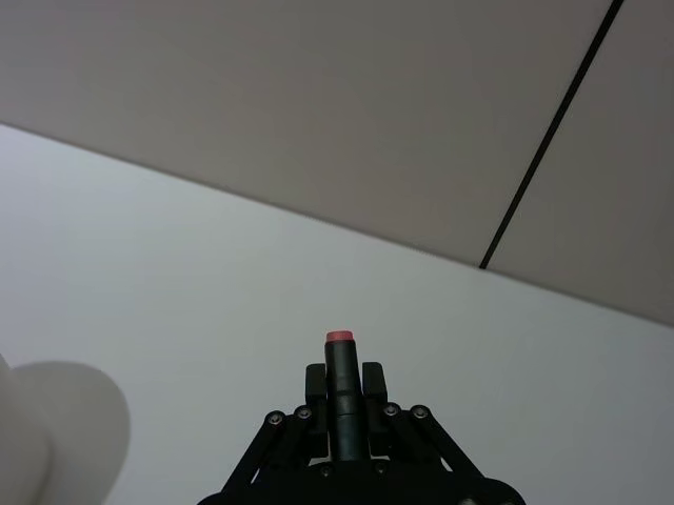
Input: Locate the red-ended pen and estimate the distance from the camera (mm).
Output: (339, 357), 152 millimetres
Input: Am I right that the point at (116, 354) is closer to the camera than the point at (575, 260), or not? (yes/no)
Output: yes
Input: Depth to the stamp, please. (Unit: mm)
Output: I don't see a stamp.
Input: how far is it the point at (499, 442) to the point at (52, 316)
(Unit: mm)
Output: approximately 315 millimetres
